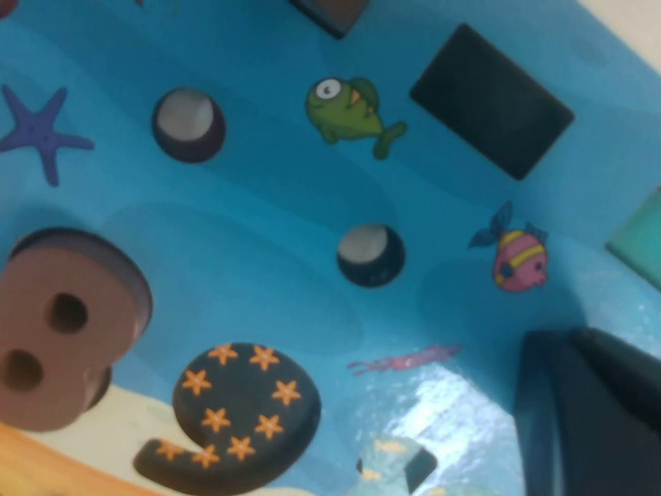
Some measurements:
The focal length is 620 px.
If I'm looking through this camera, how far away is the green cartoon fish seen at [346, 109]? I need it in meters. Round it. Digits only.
0.12
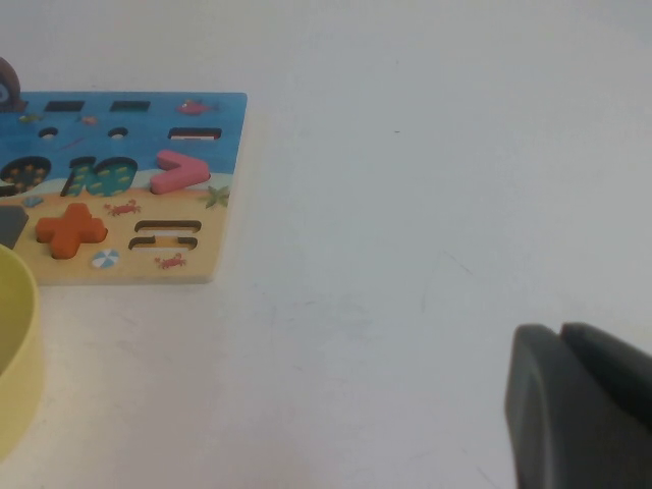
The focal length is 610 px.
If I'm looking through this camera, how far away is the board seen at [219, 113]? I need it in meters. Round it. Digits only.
0.42
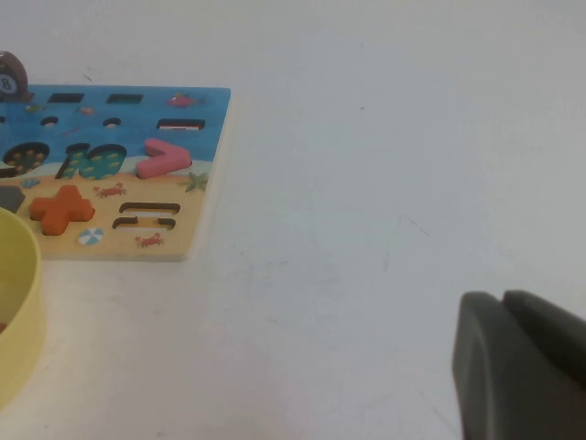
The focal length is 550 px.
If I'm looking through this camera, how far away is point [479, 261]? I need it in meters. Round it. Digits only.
0.29
